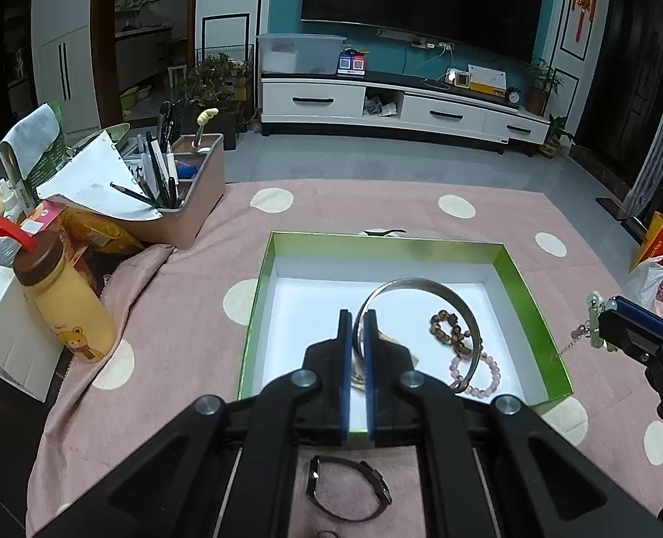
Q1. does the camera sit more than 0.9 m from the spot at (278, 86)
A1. Yes.

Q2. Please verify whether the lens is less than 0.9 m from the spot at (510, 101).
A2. No.

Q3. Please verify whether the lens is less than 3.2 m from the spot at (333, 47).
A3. Yes.

